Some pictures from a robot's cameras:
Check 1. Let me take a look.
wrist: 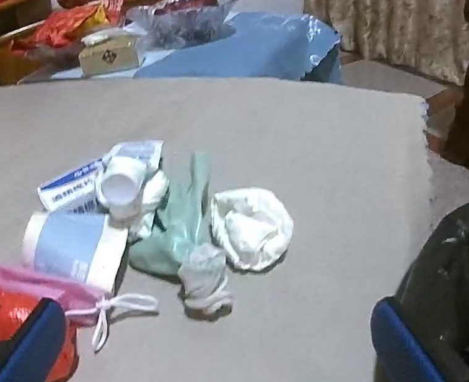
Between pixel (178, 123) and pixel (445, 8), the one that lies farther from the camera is pixel (445, 8).
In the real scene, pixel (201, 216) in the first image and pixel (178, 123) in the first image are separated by 23.5 centimetres, point to point.
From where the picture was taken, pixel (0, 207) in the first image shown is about 35.5 centimetres away.
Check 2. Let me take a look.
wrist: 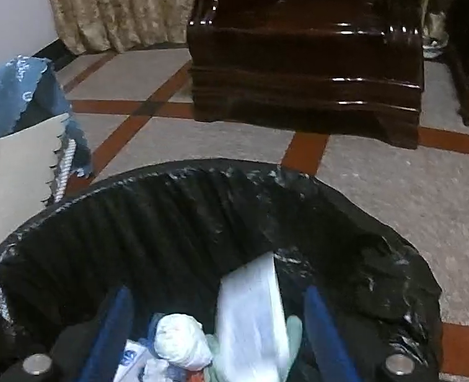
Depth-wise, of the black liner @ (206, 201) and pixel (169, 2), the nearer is the black liner @ (206, 201).
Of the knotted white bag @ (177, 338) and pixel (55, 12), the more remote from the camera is pixel (55, 12).
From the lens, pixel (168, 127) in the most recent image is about 140.9 centimetres away.
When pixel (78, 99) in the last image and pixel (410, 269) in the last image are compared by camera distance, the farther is pixel (78, 99) in the last image.
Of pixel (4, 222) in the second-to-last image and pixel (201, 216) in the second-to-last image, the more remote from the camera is pixel (4, 222) in the second-to-last image.
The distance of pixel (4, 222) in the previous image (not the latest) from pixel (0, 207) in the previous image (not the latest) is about 3.1 centimetres.
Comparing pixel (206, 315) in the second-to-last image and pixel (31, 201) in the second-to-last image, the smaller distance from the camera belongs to pixel (206, 315) in the second-to-last image.
